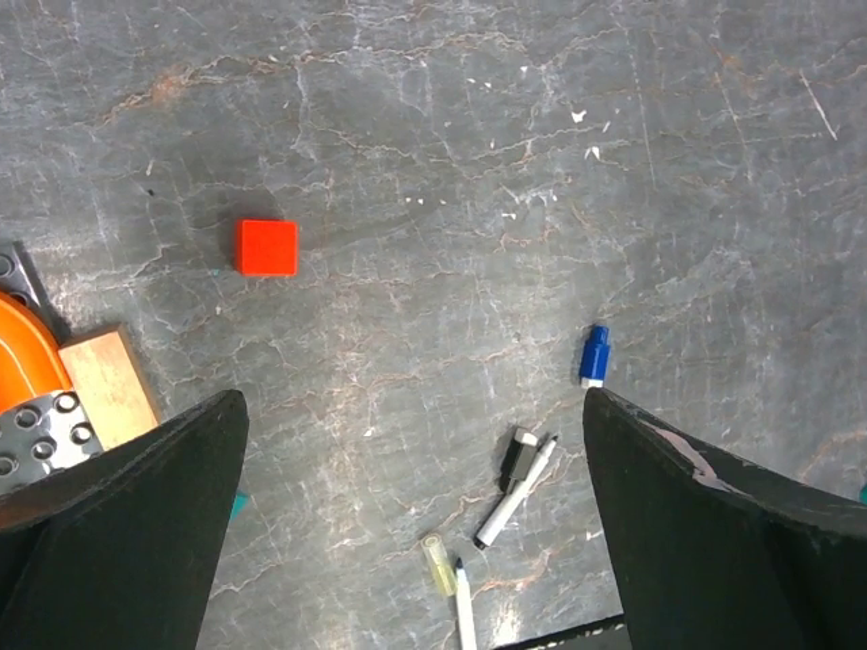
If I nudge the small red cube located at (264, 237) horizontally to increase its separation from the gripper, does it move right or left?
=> left
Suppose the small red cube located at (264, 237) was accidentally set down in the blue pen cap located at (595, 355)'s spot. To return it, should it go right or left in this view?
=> left
